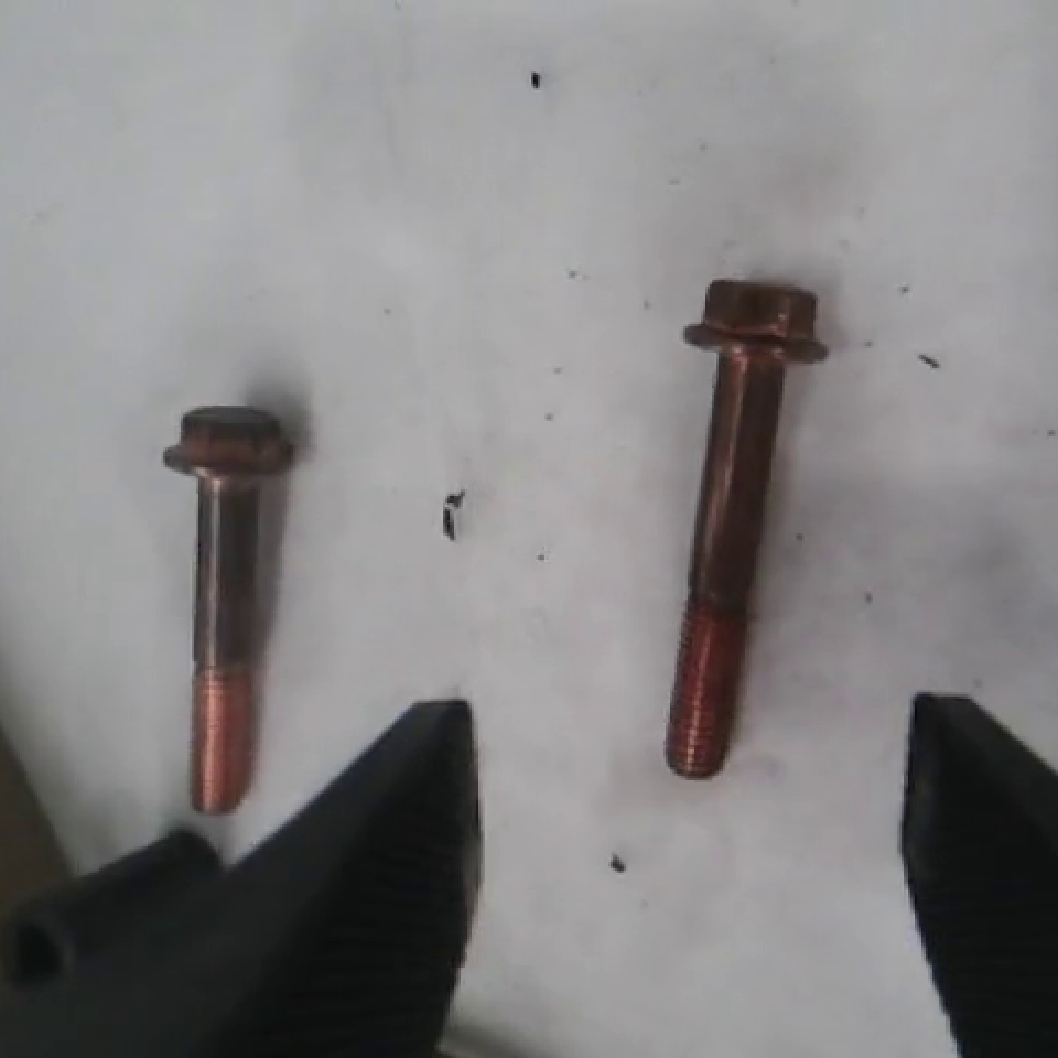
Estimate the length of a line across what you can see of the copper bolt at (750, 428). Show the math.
Physical span ≈ 6.0 cm
Edge pixels: (739, 686), (757, 283)
Span in pixels = sqrt((757 - 739)^2 + (686 - 283)^2) = 403 px
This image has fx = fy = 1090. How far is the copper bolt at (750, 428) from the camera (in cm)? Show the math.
Distance = focal length * physical span / span in pixels = 1090 * 6.0 / 403 = 16.2 cm
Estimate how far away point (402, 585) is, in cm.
18.4
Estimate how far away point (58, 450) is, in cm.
20.6
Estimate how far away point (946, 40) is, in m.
0.146
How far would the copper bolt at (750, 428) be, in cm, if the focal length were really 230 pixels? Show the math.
Distance = focal length * physical span / span in pixels = 230 * 6.0 / 403 = 3.4 cm
